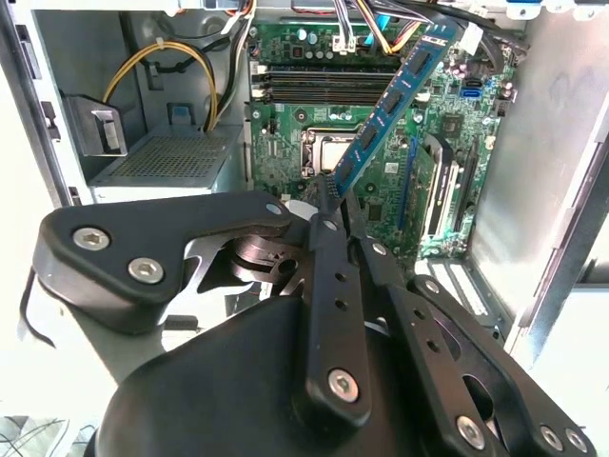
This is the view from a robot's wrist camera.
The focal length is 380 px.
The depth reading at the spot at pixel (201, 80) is 35.9 cm.
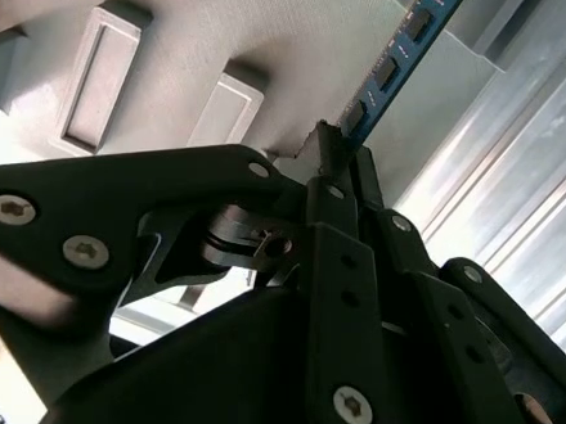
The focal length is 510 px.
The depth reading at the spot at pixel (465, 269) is 12.2 cm.
